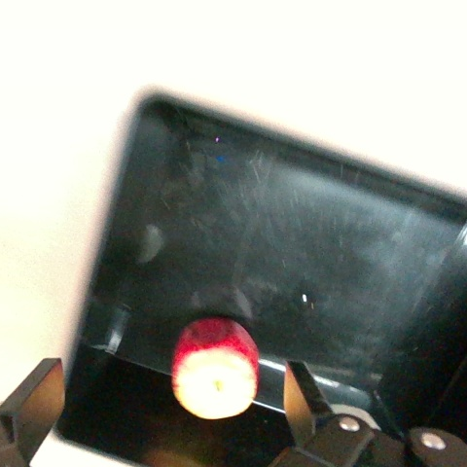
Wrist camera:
distance, fingertips to the black box at column 321, row 253 (mm) = 195
the small red apple at column 215, row 368 ahead of fingertips along the approach axis (mm) = 113
the small red apple at column 215, row 368 lateral position vs fingertips (mm) = right by 23
